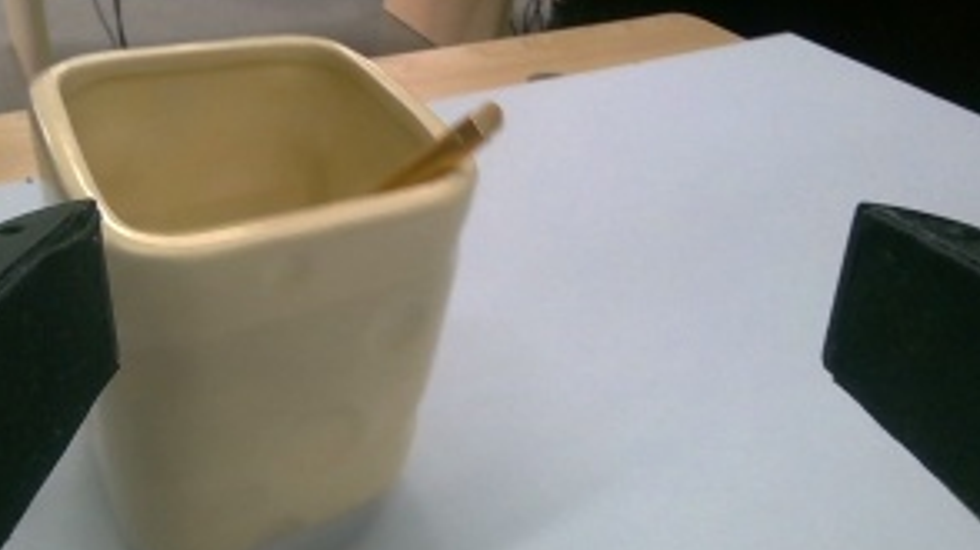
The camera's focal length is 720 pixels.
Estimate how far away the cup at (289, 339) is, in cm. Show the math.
Physical size: about 12.8 cm
Opposite edges: (235, 42), (323, 521)
Size in the image = sqrt((323 - 235)^2 + (521 - 42)^2) = 487 px
Depth = focal length * physical size / size in the image = 720 * 12.8 / 487 = 18.9 cm
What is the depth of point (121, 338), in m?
0.135
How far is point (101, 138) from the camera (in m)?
0.183
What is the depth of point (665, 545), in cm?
21.1
